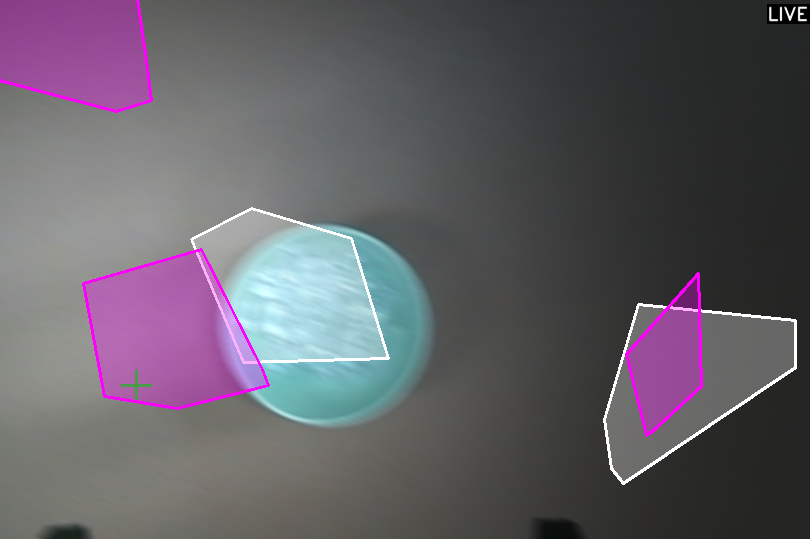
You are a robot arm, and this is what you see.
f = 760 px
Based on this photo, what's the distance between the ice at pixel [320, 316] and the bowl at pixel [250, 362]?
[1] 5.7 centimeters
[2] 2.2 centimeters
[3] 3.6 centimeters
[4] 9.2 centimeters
[1] 5.7 centimeters
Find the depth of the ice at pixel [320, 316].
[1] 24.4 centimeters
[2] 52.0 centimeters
[2] 52.0 centimeters
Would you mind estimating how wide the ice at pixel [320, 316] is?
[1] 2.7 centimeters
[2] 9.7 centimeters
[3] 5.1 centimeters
[2] 9.7 centimeters
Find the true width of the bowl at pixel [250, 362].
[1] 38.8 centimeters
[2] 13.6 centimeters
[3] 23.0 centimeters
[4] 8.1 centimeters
[2] 13.6 centimeters
